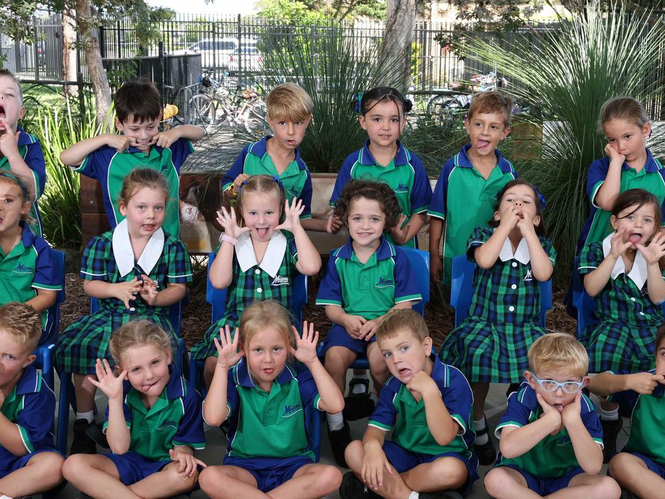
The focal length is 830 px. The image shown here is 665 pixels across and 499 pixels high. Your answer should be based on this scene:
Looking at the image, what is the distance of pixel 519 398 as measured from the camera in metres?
2.73

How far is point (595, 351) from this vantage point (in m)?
3.22

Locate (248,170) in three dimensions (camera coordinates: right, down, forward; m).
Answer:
(-0.39, -0.36, 3.82)

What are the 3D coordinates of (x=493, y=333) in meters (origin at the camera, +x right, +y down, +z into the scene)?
(0.62, 0.32, 3.21)

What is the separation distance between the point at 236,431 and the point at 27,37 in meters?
7.27

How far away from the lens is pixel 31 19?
30.5ft

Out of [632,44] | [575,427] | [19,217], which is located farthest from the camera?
[632,44]

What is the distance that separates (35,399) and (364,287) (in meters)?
1.29

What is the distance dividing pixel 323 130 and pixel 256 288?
175 centimetres

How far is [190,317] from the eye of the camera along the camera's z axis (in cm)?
470

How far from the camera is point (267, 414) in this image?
284 centimetres

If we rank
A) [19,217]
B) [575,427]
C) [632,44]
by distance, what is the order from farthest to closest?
[632,44], [19,217], [575,427]

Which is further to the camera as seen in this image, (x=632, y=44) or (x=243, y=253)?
(x=632, y=44)

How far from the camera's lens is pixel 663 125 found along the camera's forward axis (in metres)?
5.02

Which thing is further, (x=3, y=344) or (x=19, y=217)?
(x=19, y=217)

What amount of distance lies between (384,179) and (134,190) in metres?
1.14

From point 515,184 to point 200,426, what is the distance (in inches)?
60.0

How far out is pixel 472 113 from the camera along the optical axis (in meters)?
3.75

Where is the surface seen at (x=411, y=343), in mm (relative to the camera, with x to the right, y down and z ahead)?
(263, 312, 2770)

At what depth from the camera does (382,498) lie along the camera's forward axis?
2813mm

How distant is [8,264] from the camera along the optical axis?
128 inches

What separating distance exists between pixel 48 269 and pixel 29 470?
2.82 ft

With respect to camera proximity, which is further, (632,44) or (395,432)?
(632,44)
